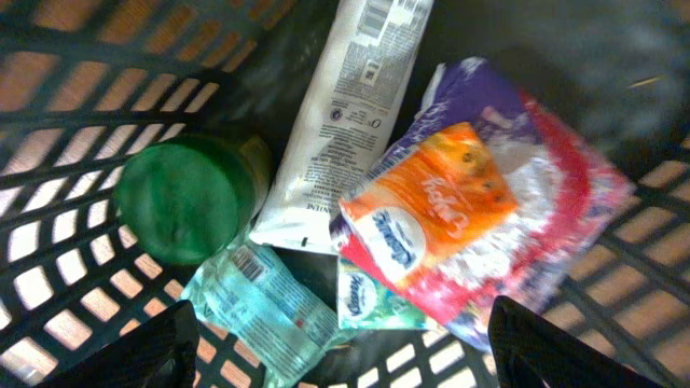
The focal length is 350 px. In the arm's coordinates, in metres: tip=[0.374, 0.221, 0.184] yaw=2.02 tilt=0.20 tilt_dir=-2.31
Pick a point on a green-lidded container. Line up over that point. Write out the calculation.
Green-lidded container: at (195, 181)
Spot straight below the gripper: (356, 220)
Offset right in the picture ≈ -0.078 m
Offset up in the picture ≈ 0.019 m
Picture right, in the arm's axes = (cos(yaw), sin(yaw)) = (cos(2.02), sin(2.02)) = (-0.434, 0.901)
Picture up, in the arm's axes = (-sin(yaw), cos(yaw)) = (-0.901, -0.434)
Move = offset right · picture right + offset up · picture up = -0.078 · (-0.434, 0.901) + 0.019 · (-0.901, -0.434) = (0.017, -0.079) m
Target = tip + move = (0.374, 0.221) + (0.017, -0.079) = (0.391, 0.142) m
Length of the move = √(0.017² + (-0.079)²) = 0.081 m
Lined up before moving (within 0.02 m)? 0.081 ≥ 0.02, so no
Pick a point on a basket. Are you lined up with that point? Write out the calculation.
Basket: at (127, 71)
Spot straight below the gripper: (356, 220)
Offset right in the picture ≈ -0.106 m
Offset up in the picture ≈ 0.068 m
Picture right, in the arm's axes = (cos(yaw), sin(yaw)) = (cos(2.02), sin(2.02)) = (-0.434, 0.901)
Picture up, in the arm's axes = (-sin(yaw), cos(yaw)) = (-0.901, -0.434)
Move = offset right · picture right + offset up · picture up = -0.106 · (-0.434, 0.901) + 0.068 · (-0.901, -0.434) = (-0.015, -0.125) m
Target = tip + move = (0.374, 0.221) + (-0.015, -0.125) = (0.359, 0.096) m
Length of the move = √((-0.015)² + (-0.125)²) = 0.126 m
Lined up (within 0.02 m)? 0.126 ≥ 0.02, so no
